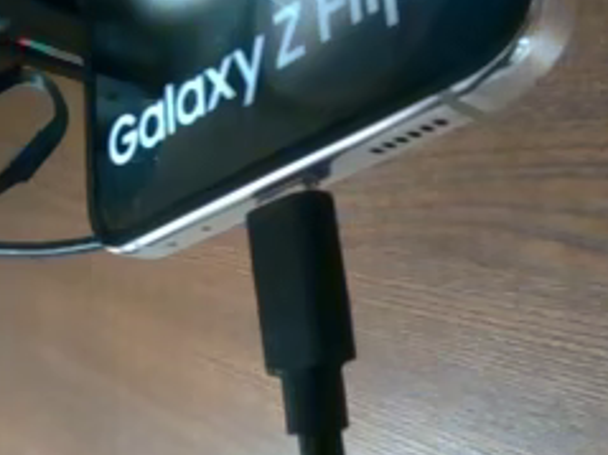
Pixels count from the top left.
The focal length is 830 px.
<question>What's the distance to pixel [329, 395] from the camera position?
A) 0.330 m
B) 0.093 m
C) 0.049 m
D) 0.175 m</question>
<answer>B) 0.093 m</answer>
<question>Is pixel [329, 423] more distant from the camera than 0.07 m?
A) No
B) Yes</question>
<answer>B) Yes</answer>
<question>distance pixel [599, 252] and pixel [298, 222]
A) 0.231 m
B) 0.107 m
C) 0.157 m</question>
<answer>C) 0.157 m</answer>
